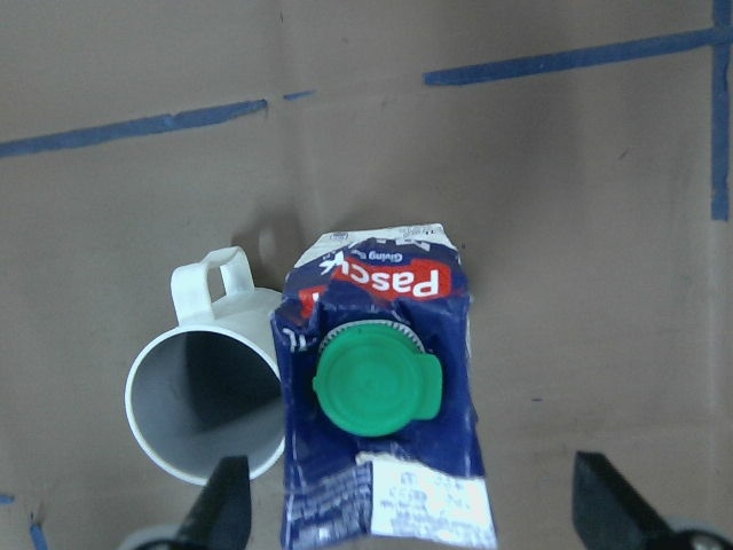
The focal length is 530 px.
Input: How much approach distance remains between the fingertips and the cup at (202, 390)?
A: 66.6 centimetres
B: 136.5 centimetres
C: 15.9 centimetres
D: 32.5 centimetres
Output: C
Input: Is the cup at (202, 390) located at the right of the gripper, in this picture?
A: No
B: Yes
Output: A
